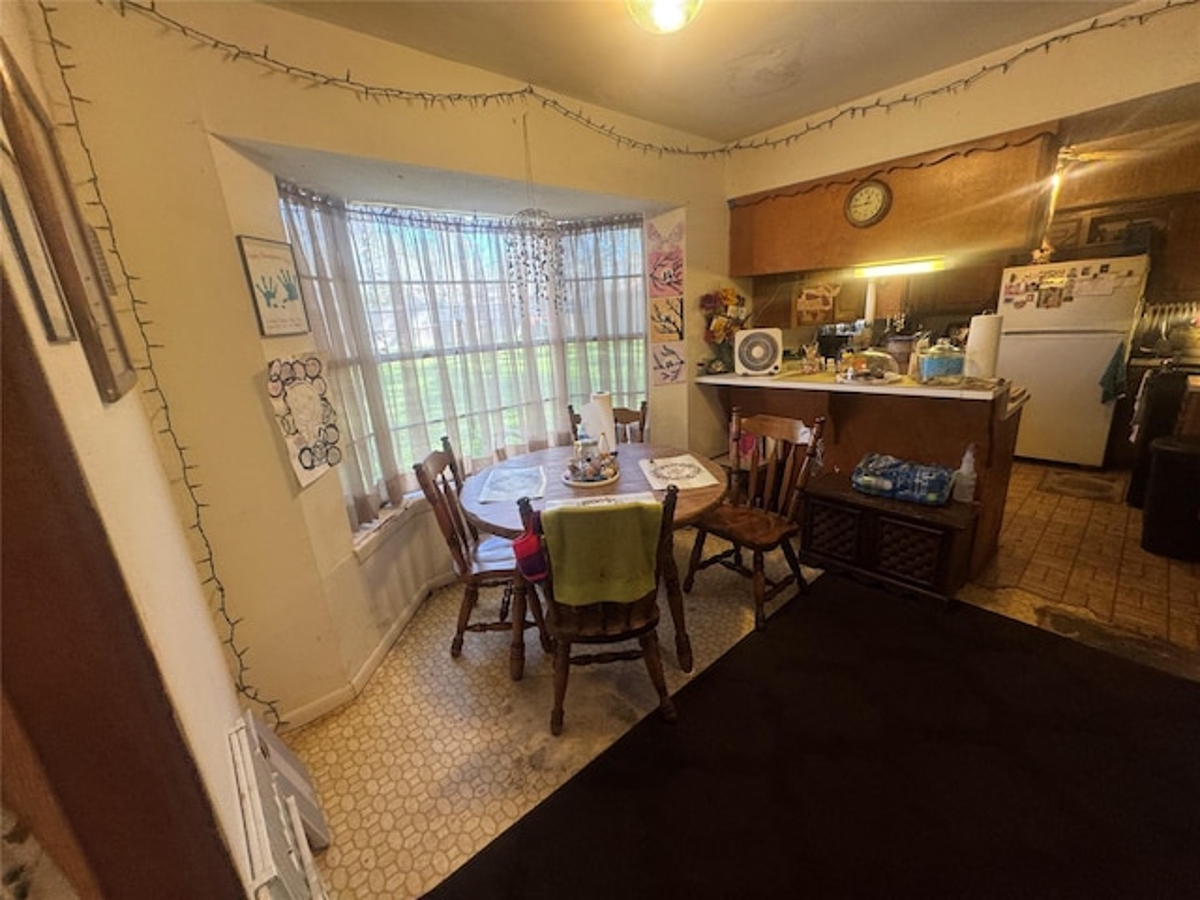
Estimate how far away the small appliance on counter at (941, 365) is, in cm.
235.5
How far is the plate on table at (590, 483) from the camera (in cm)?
202.5
